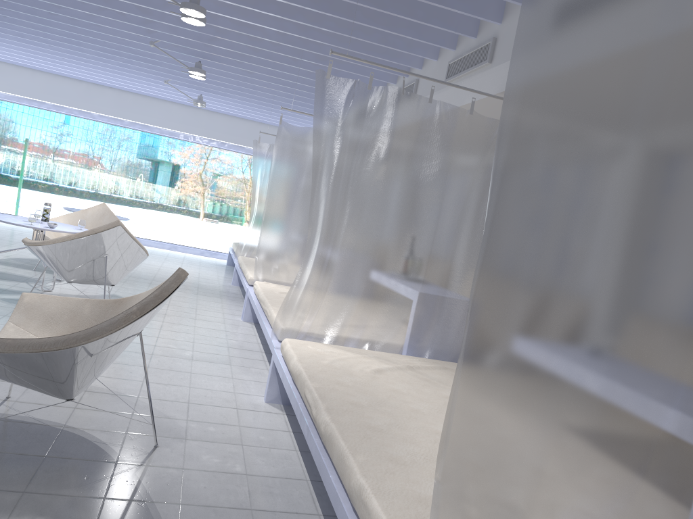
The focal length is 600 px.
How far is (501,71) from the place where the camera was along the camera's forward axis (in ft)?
11.7

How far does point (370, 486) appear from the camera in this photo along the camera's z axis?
1.59 metres

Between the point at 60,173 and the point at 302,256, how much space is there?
772 cm

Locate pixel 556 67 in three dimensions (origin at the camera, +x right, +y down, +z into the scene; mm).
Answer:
(410, -374, 1170)

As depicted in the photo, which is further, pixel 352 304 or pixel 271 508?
pixel 352 304

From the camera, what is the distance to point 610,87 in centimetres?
122

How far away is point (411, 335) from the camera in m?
3.54

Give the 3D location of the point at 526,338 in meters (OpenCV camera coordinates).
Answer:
(0.38, 0.16, 1.25)

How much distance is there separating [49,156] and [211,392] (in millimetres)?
9605

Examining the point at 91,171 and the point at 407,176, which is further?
the point at 91,171

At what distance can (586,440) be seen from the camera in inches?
50.3

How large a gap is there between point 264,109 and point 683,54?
8.04m

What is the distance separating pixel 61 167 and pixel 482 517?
11712 millimetres

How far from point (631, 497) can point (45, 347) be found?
70.0 inches

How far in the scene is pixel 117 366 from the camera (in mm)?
3450

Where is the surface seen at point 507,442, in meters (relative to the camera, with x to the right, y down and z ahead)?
(0.34, 0.39, 1.28)

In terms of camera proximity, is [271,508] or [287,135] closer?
[271,508]

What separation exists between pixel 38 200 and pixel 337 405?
10.8 metres

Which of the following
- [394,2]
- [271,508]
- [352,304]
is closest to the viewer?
[271,508]

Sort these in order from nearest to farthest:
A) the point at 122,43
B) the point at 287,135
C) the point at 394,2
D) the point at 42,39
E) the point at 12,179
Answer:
1. the point at 394,2
2. the point at 287,135
3. the point at 122,43
4. the point at 42,39
5. the point at 12,179

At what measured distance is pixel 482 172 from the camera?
141 inches

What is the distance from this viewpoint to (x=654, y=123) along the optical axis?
1261 mm

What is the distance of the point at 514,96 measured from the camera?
115 cm
